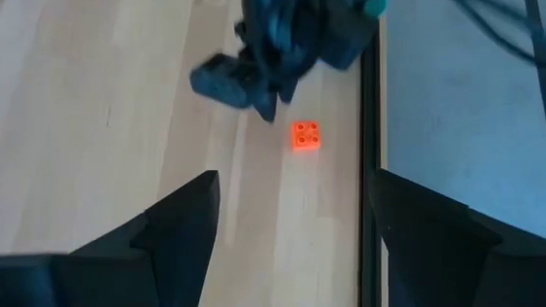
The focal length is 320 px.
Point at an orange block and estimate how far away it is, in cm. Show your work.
Pixel: (304, 128)
Edges: (291, 135), (320, 135)
Size in the image = 320 - 291 = 29 px
Physical size ≈ 3.5 cm
Depth = focal length × physical size / size in the image = 320 × 3.5 / 29 = 38.6 cm
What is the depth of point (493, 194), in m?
1.313
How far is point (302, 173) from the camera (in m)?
0.396
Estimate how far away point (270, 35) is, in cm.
25.6
